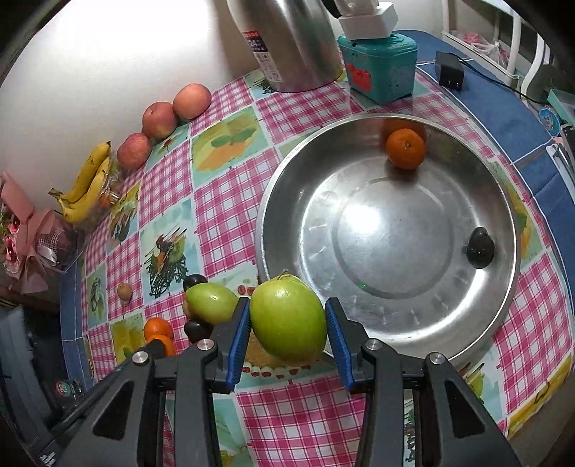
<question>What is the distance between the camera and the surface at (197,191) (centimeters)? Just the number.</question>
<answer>27.1</answer>
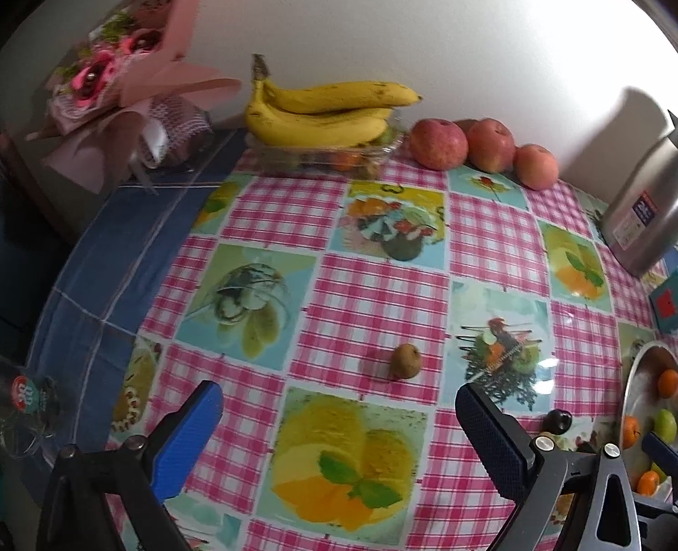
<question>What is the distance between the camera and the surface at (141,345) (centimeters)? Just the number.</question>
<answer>22.8</answer>
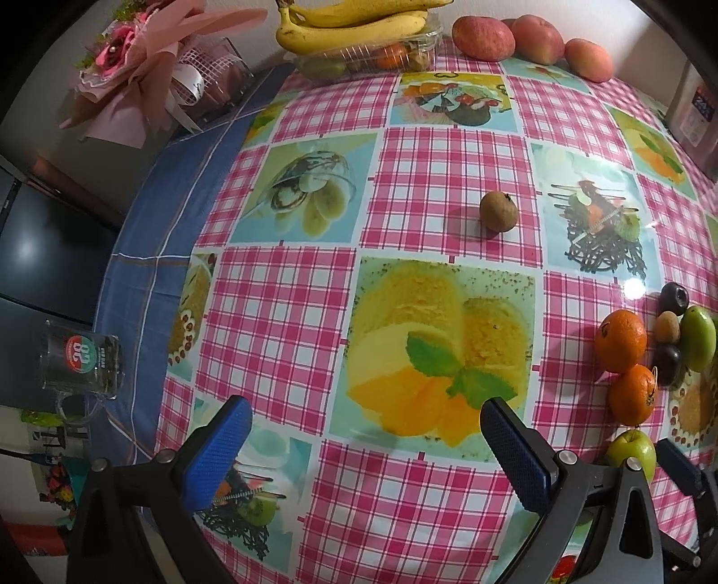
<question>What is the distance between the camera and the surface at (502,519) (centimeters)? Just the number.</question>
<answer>11.7</answer>
